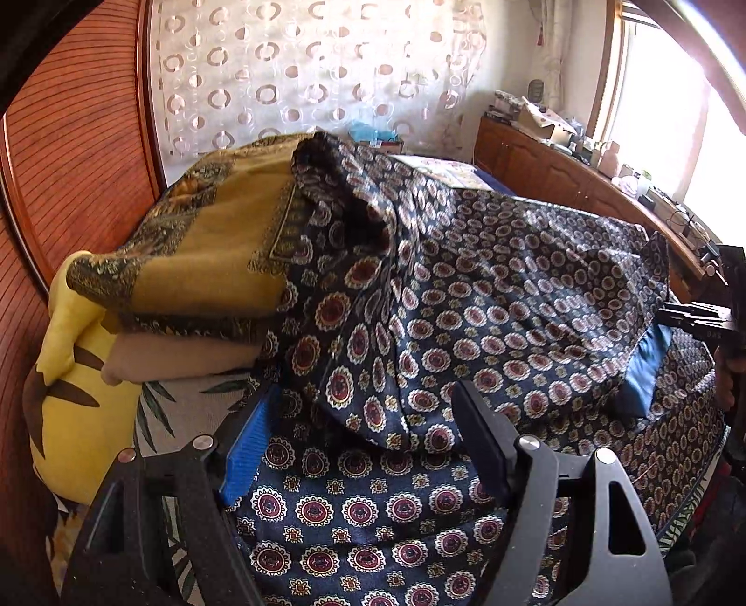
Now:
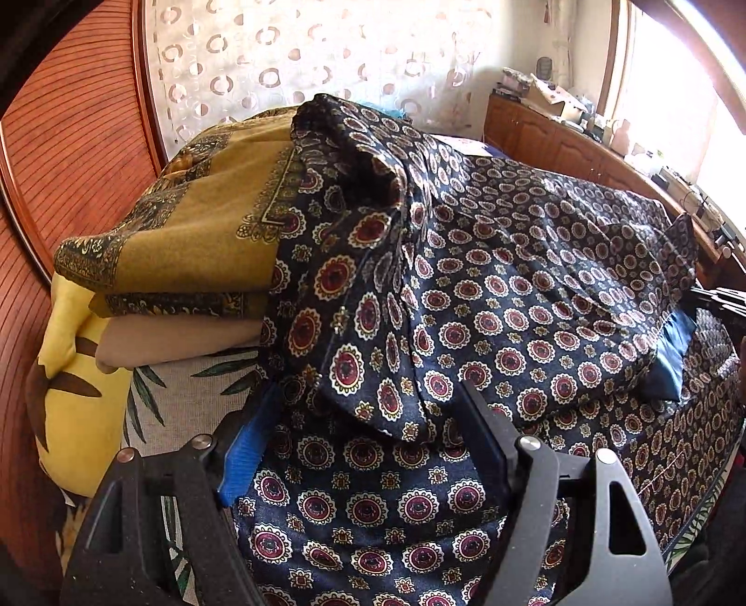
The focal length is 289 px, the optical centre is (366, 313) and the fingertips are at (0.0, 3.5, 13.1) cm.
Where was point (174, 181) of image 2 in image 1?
[180, 205]
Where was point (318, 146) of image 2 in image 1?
[318, 184]
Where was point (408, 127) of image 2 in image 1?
[399, 163]
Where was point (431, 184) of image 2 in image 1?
[419, 220]
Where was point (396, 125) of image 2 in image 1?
[388, 162]
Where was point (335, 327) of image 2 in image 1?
[332, 353]
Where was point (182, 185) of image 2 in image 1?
[190, 212]
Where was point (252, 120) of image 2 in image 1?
[253, 148]
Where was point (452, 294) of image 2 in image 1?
[434, 324]
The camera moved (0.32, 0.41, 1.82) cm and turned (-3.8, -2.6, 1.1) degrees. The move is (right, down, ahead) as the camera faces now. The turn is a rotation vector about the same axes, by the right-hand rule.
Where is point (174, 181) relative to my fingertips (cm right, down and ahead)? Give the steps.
Match in image 1: (180, 205)
Lens distortion: too large to triangulate
Depth ≈ 16.1 cm
Right of the camera ≈ -14.1 cm
Down from the camera ≈ -9.7 cm
From the fingertips = (right, down, depth) - fingertips = (-14.1, -9.7, 16.1) - (0.0, 3.5, 13.1) = (-14.1, -13.2, 3.0) cm
Between the fingers? no
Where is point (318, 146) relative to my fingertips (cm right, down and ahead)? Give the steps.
Match in image 1: (318, 184)
Lens distortion: too large to triangulate
Depth ≈ 14.6 cm
Right of the camera ≈ -2.8 cm
Down from the camera ≈ -9.7 cm
From the fingertips = (right, down, depth) - fingertips = (-2.8, -9.7, 14.6) - (0.0, 3.5, 13.1) = (-2.8, -13.2, 1.5) cm
Between the fingers? no
